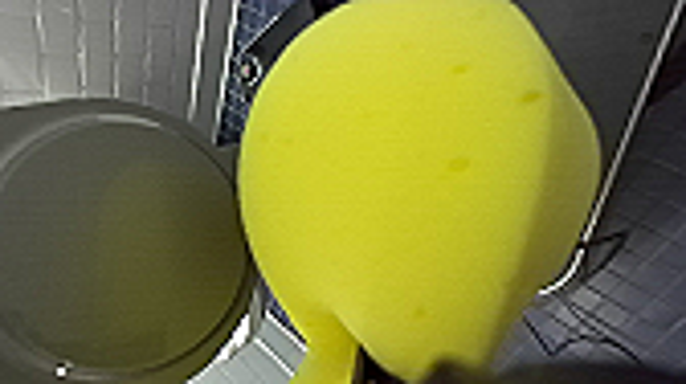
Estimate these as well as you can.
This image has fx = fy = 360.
The distance between the camera and the oval lid seen at (112, 234) comes out to 13.6 centimetres.
The distance from the camera to the point at (104, 189) is 13.7 centimetres.
The depth of the point at (169, 259) is 14.9 centimetres.
distance from the oval lid seen at (112, 234) to the point at (75, 279) is roughly 1.9 centimetres
As the crow flies, the point at (75, 210) to the point at (132, 259) is 2.7 centimetres.
